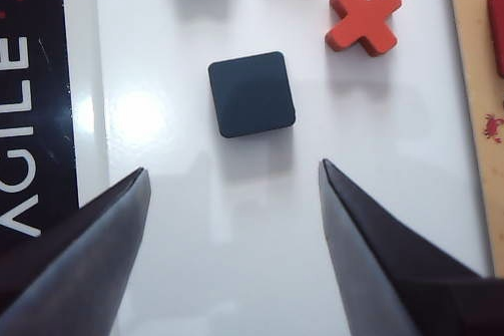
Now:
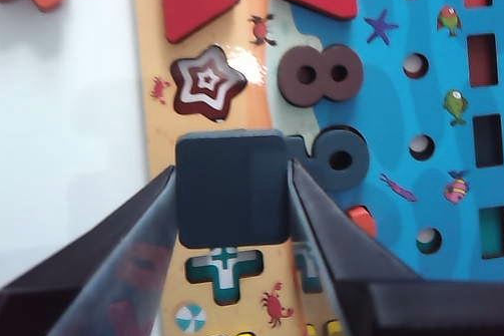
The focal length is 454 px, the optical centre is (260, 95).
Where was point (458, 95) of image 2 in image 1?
out of view
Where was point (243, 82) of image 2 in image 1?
out of view
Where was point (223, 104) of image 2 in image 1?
out of view
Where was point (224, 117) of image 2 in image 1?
out of view
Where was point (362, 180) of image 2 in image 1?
out of view
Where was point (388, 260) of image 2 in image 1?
on the gripper
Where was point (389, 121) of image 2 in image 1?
out of view
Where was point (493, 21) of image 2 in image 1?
out of view
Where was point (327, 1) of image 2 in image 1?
out of view
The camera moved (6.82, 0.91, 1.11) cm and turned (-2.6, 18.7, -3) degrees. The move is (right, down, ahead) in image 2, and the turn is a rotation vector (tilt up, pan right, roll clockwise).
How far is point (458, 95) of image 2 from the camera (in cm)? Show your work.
Same point in image 1: out of view, so can't triangulate
Depth ~ 20.3 cm
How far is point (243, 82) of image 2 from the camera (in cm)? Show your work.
Same point in image 1: out of view, so can't triangulate
Depth ~ 18.8 cm
